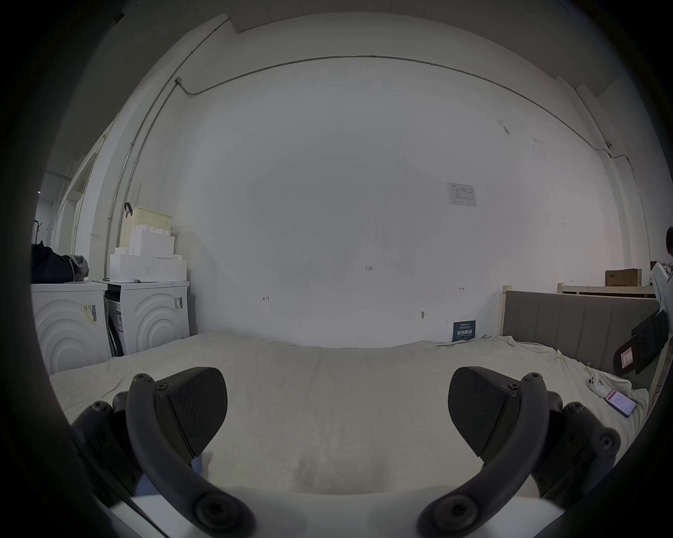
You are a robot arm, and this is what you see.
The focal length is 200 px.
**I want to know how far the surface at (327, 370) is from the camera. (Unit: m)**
Approx. 0.774 metres

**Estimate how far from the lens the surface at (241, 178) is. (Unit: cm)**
Approx. 127.6 centimetres

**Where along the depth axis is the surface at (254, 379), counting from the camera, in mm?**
Approx. 636 millimetres

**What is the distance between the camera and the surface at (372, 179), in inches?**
Approx. 47.0 inches

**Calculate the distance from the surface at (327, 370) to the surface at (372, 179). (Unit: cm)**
Approx. 112.1 centimetres

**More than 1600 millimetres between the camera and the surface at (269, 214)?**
No

